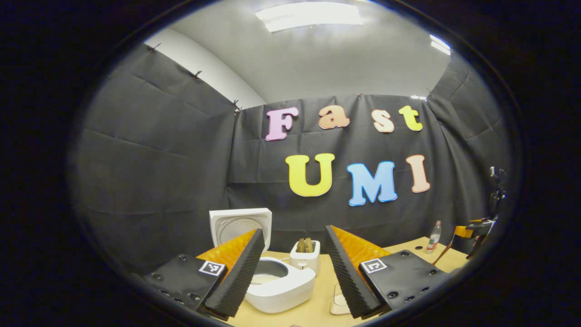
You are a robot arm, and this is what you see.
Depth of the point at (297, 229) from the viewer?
94.1 centimetres
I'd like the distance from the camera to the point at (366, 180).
91.2 centimetres
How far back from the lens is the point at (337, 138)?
105.8 centimetres
